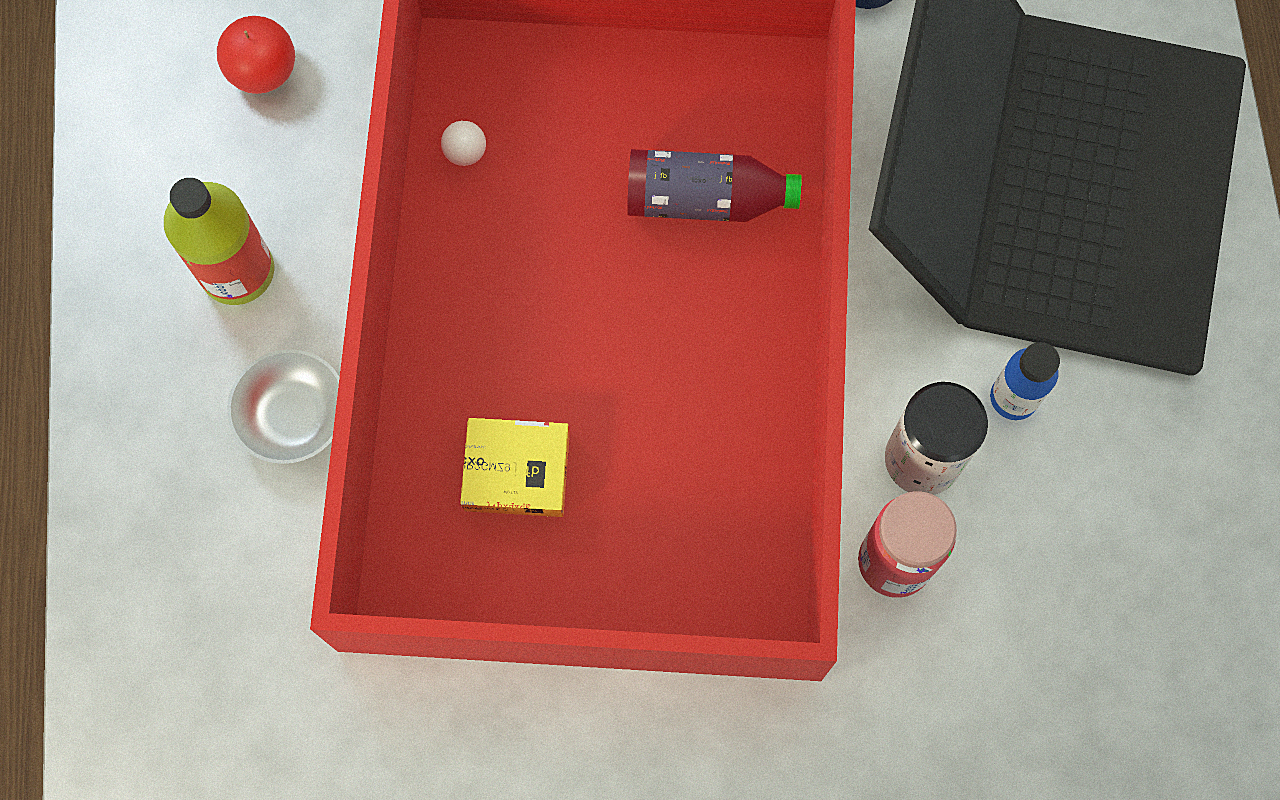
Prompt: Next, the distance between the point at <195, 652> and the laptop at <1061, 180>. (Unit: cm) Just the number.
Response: 85

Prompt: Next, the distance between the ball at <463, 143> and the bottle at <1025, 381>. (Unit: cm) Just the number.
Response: 53

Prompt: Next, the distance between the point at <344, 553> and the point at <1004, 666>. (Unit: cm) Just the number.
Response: 55

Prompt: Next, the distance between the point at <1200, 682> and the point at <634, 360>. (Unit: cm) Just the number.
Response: 54

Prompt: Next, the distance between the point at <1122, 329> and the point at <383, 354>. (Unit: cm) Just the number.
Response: 64

